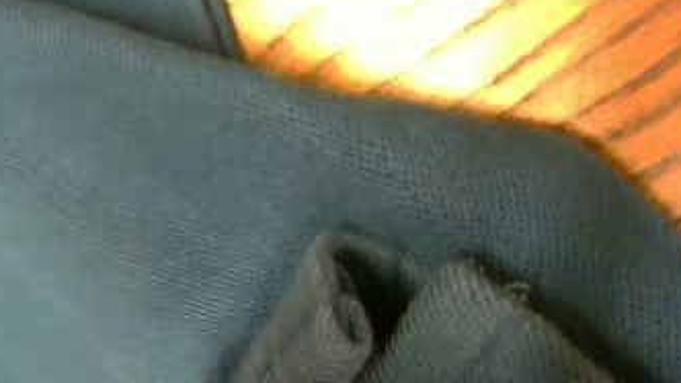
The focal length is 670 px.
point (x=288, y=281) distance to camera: 11.0 centimetres
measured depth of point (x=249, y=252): 11.2 centimetres
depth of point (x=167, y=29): 11.2 centimetres
